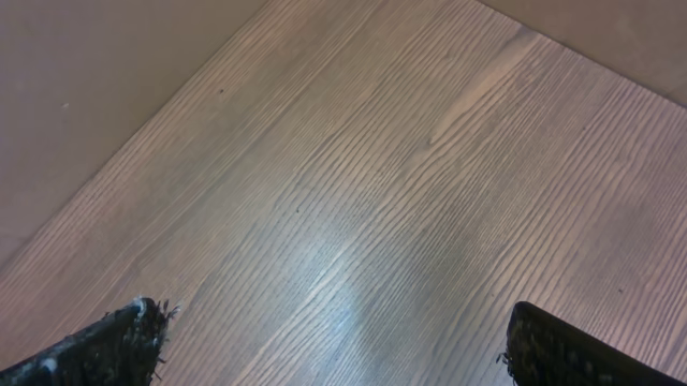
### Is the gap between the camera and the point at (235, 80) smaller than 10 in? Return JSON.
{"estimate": false}

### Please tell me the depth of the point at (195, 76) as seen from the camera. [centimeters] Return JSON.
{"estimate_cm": 57}

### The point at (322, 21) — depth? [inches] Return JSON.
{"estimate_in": 23}

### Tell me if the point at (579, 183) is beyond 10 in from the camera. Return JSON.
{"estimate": true}

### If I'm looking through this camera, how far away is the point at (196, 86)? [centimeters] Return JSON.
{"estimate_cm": 57}

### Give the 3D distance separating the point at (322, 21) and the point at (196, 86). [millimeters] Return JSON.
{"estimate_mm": 235}

